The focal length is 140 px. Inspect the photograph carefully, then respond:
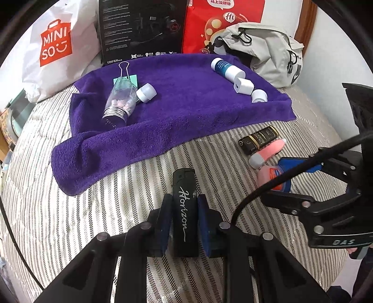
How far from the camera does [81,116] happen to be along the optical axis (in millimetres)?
127

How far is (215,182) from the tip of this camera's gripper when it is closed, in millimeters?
35

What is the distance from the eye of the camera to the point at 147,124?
0.406 ft

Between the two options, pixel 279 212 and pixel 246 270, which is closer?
pixel 246 270

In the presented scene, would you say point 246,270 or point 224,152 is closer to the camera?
point 246,270

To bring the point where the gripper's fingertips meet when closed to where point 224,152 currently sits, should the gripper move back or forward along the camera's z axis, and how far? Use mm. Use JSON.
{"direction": "forward", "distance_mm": 30}

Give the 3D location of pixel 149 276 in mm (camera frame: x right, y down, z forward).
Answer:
(-29, 94, 87)

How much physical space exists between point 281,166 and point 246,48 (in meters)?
0.284

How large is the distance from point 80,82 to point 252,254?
1.051 ft

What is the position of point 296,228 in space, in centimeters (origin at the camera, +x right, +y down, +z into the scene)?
(12.8, 7.7, 11.3)

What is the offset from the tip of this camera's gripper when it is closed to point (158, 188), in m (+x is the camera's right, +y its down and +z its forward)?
(-0.024, -0.010, 0.001)

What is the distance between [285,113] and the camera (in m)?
0.196

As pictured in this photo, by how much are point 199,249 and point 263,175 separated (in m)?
0.098

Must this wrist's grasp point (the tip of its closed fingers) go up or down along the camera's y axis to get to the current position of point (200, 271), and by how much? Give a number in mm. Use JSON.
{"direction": "down", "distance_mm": 56}

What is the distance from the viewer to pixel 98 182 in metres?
0.128

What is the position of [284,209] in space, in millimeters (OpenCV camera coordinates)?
(90, 43, 100)

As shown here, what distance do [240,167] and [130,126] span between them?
12.2 cm

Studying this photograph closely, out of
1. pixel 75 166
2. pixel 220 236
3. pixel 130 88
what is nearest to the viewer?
pixel 220 236

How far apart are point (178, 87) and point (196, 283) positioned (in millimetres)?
264

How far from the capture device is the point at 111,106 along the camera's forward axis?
0.455 feet

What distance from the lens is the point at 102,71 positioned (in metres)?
0.200

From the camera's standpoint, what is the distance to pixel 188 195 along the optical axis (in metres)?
0.118

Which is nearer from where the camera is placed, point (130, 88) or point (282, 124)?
point (130, 88)

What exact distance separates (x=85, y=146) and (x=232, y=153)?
154 millimetres

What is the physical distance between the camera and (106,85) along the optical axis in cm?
20.4

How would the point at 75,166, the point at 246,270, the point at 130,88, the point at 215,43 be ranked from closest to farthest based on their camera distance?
the point at 246,270, the point at 75,166, the point at 130,88, the point at 215,43

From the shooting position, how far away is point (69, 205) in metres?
0.110
